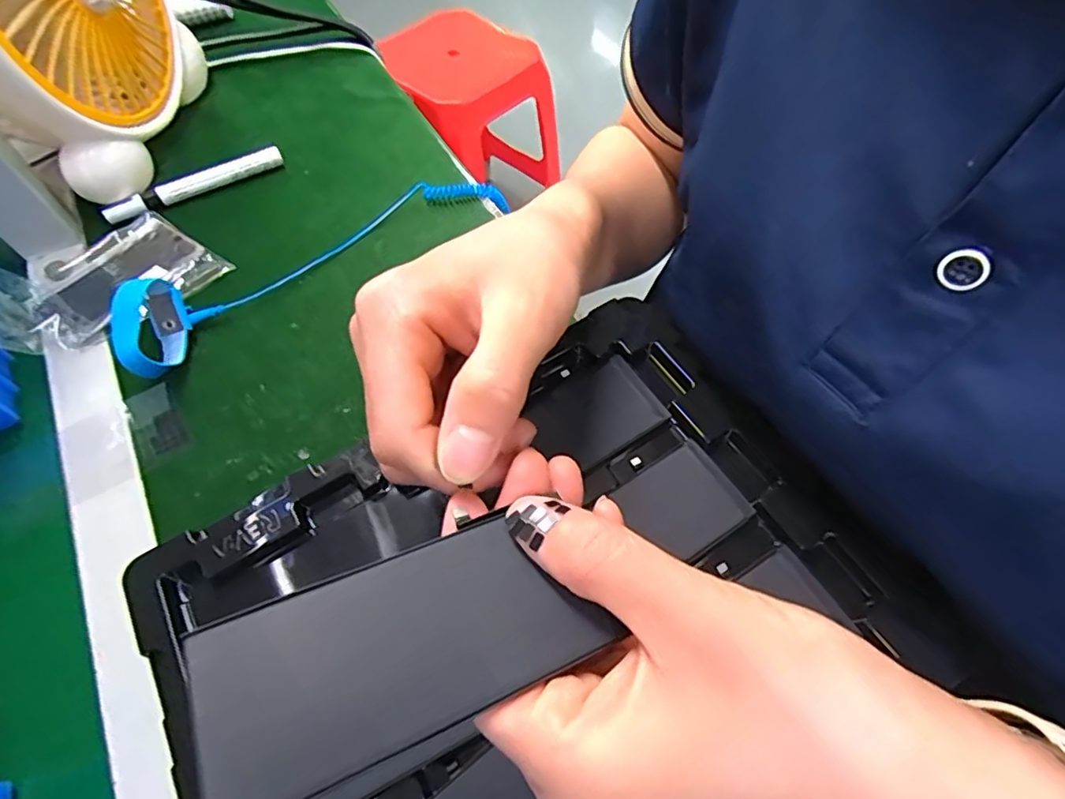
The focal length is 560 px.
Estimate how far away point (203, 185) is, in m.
0.453
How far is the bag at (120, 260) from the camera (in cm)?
41.2
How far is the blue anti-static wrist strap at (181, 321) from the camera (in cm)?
41.2
